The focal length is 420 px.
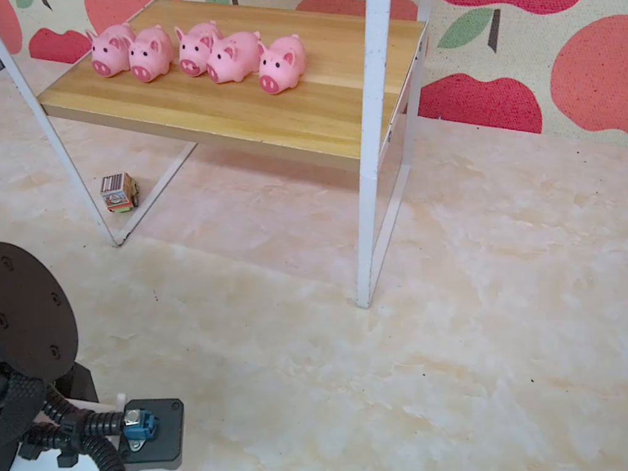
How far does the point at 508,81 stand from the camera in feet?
1.806

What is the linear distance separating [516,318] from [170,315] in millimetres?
326

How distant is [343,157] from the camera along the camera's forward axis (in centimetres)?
27.9

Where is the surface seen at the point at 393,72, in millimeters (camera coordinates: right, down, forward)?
(63, -120, 342)

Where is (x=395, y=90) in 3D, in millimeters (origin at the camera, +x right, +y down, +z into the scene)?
(61, -102, 325)

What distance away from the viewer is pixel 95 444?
20.4 centimetres

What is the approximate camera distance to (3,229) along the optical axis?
488 millimetres

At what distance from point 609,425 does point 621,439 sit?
11 mm

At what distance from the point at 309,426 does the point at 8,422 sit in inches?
8.50

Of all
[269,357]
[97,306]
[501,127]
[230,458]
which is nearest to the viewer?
[230,458]

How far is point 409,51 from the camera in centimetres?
36.4

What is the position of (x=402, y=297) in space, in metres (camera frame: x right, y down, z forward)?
(0.085, 0.057, 0.401)

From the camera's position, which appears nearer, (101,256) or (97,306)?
(97,306)

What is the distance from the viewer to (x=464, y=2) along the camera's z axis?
51.1 centimetres

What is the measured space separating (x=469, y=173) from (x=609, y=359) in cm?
23.9

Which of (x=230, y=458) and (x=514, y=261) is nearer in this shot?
(x=230, y=458)

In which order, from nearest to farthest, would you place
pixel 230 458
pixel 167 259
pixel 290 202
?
pixel 230 458 → pixel 167 259 → pixel 290 202

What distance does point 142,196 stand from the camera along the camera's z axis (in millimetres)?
512

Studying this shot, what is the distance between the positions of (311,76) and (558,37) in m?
0.339

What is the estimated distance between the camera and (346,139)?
0.290 metres

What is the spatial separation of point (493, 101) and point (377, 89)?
403mm

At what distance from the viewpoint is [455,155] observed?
1.744 feet
